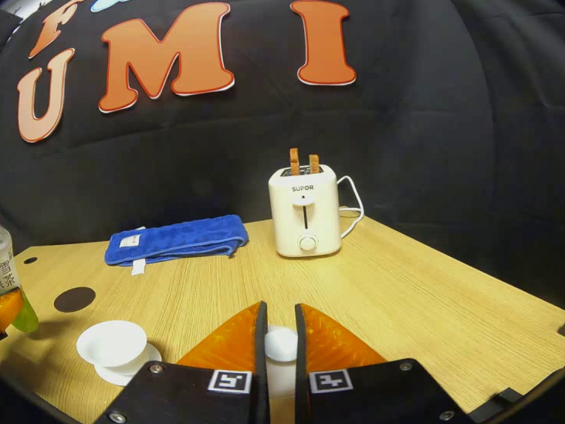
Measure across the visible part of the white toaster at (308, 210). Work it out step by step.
Real size ≈ 12.2 cm
Edge pixels: (272, 214), (338, 208)
Size in pixels = sqrt((338 - 272)^2 + (214 - 208)^2) = 66 px
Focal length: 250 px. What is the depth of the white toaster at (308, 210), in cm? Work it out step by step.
Depth = focal length * real size / size in pixels = 250 * 12.2 / 66 = 46.2 cm
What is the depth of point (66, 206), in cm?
57.9
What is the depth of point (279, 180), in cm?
44.5
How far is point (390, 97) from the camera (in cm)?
63.2
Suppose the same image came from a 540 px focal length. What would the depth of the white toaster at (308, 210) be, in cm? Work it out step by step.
Depth = focal length * real size / size in pixels = 540 * 12.2 / 66 = 99.8 cm
